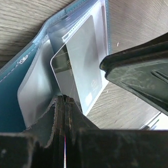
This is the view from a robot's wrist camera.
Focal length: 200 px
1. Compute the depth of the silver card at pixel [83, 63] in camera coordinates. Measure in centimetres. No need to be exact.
16 cm.
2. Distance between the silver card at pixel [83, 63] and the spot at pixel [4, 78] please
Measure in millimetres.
68 mm.
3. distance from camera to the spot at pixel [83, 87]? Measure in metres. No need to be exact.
0.17 m.
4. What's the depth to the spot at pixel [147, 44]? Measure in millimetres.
170 mm.
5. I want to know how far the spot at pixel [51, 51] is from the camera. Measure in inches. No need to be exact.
5 in.
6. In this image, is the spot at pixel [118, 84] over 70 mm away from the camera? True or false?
True.
